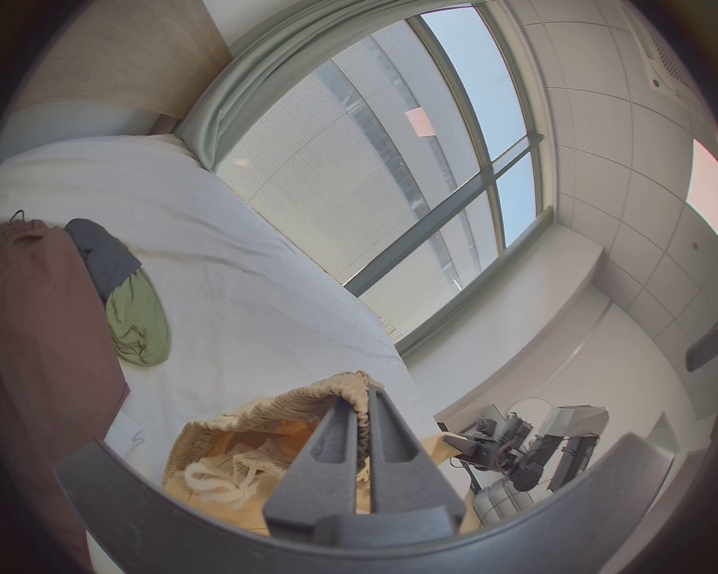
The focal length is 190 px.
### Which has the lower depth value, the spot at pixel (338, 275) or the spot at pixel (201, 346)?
The spot at pixel (201, 346)

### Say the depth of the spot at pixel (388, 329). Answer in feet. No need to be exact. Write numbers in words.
Seven feet

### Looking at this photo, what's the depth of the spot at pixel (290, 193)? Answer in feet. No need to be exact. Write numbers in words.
Four feet

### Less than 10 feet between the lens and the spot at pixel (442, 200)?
Yes

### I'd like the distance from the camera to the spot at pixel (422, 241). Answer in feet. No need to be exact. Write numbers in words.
Five feet

